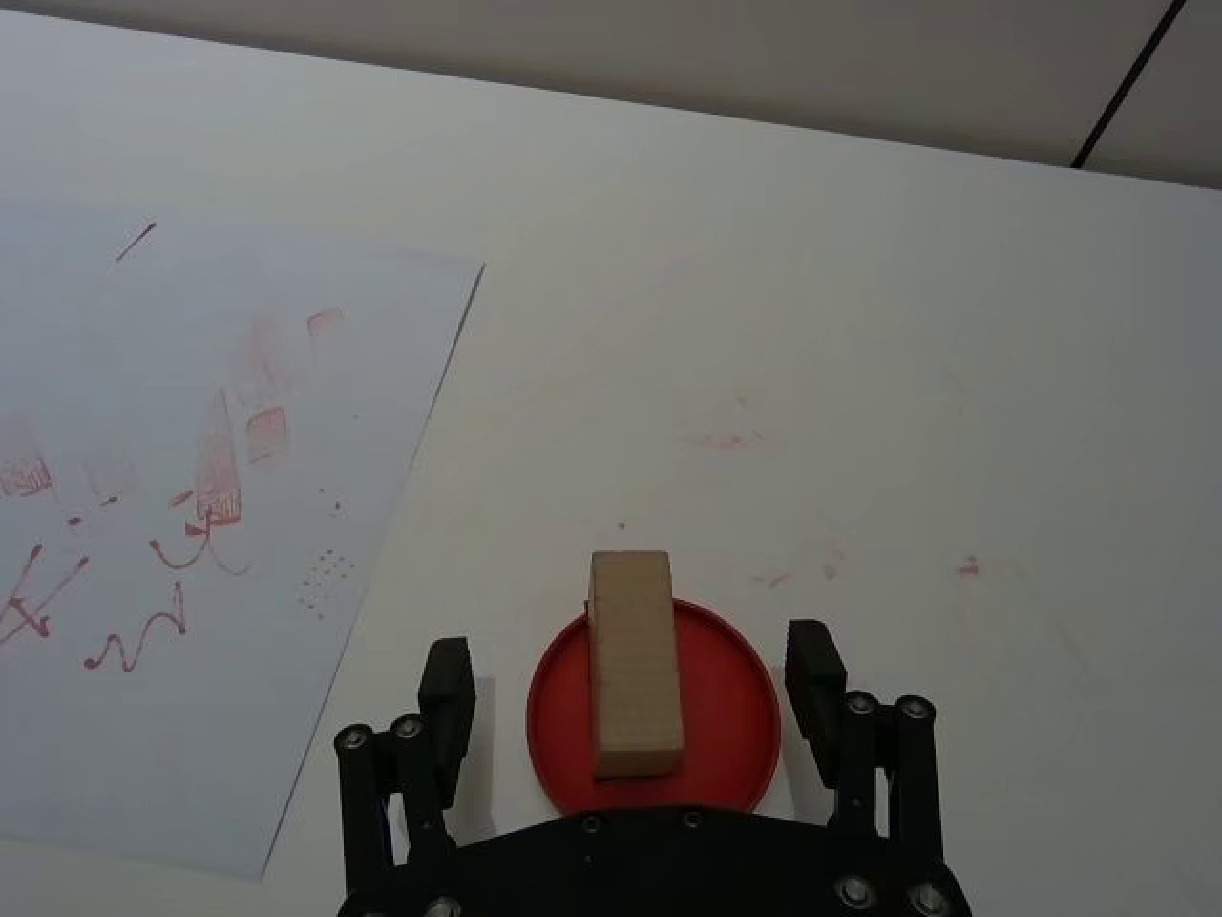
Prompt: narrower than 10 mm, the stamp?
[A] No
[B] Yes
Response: [A] No

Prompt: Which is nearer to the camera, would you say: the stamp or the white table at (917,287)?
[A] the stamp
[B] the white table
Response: [A] the stamp

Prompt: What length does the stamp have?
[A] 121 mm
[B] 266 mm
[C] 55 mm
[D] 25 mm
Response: [C] 55 mm

